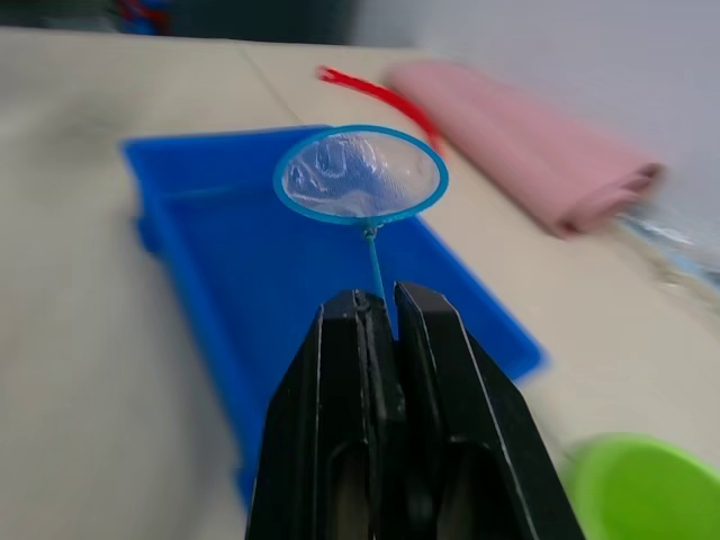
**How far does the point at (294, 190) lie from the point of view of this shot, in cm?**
19.5 cm

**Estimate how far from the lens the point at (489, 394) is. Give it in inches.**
2.5 in

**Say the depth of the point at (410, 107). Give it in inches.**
28.1 in

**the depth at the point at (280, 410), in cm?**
6.3 cm

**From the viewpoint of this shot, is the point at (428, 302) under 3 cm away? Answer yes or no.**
no

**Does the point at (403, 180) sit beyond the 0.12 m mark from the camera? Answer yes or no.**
yes

